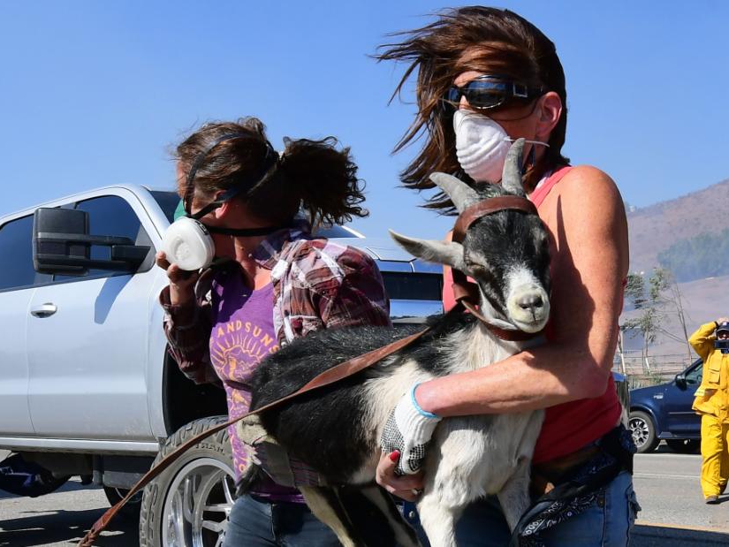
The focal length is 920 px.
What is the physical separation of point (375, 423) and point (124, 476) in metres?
4.28

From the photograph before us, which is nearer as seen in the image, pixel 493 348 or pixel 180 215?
pixel 493 348

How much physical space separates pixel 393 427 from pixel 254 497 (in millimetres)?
1000

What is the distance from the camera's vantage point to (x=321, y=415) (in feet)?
7.84

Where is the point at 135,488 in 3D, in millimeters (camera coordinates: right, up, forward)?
(-740, -694, 2970)

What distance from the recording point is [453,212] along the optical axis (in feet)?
9.03

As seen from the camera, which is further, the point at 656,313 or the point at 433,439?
the point at 656,313

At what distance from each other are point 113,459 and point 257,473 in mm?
3730

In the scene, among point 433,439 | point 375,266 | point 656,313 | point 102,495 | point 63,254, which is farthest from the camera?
point 656,313

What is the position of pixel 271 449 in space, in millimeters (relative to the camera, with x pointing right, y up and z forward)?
(-267, -505, 2639)

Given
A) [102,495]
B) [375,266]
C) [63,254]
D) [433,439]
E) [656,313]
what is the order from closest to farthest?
[433,439]
[375,266]
[63,254]
[102,495]
[656,313]

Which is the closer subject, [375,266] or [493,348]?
[493,348]

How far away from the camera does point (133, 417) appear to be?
567 centimetres

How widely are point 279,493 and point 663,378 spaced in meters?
36.0

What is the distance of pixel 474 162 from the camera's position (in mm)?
2420

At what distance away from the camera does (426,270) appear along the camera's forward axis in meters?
5.78

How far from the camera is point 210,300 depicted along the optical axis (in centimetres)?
326

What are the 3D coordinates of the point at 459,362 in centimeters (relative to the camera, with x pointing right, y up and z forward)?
(23, -21, 219)

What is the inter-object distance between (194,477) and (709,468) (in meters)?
7.35

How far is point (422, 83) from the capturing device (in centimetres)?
259

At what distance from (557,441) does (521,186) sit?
0.60m

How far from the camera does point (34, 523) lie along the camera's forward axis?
9.63 metres

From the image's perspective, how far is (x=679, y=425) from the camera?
17971mm
